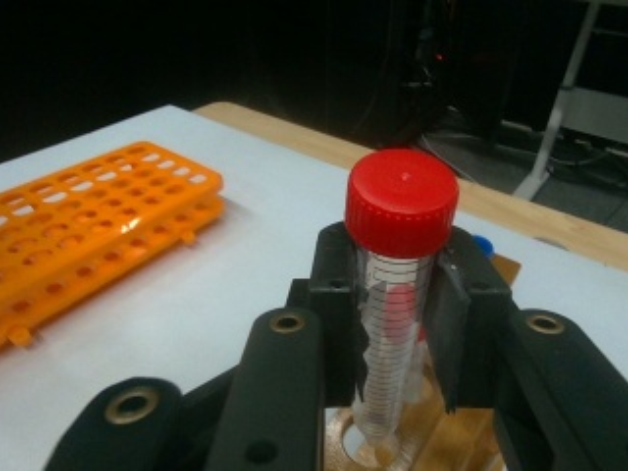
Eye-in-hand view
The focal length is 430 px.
(1) What's the distance between the orange rack located at (52, 244) and pixel (383, 207)?
Solution: 31.5 cm.
(2) Tell me the distance from the camera to the orange rack located at (52, 244).
Solution: 31.4 cm.
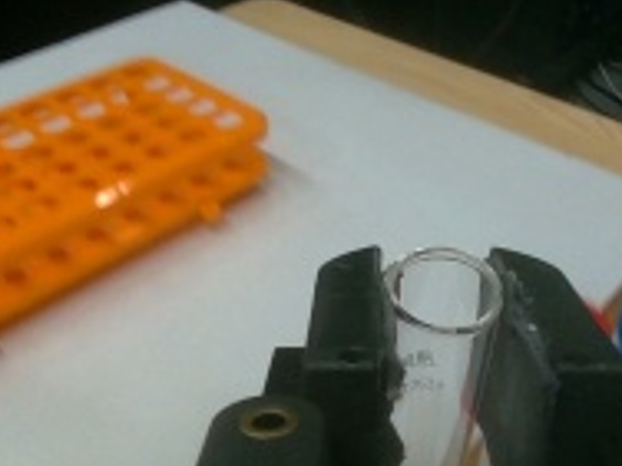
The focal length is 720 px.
(3) What's the distance between pixel (577, 74) and pixel (31, 391)?
Solution: 177.8 cm.
(4) Tell me the distance from the camera to pixel (574, 61).
Solution: 178.5 cm.
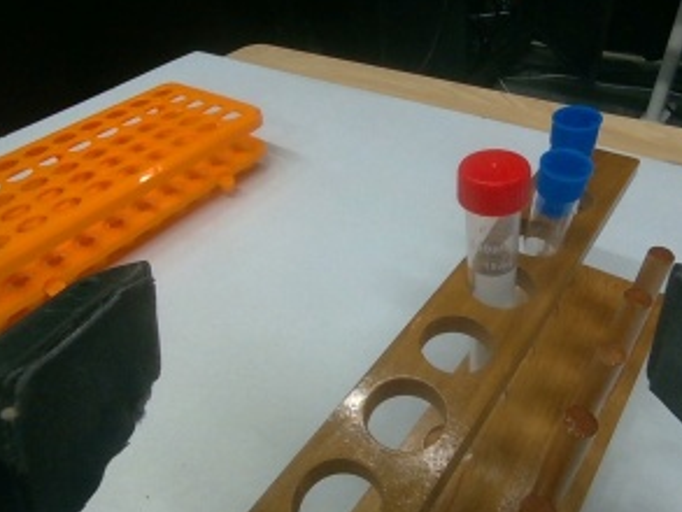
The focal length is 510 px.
(5) What's the distance between pixel (627, 136) and the red-capped tube located at (494, 224)?
Solution: 36.2 cm.
(6) Tell me the distance from the camera to the red-capped tube located at (494, 224).
Solution: 14.7 cm.
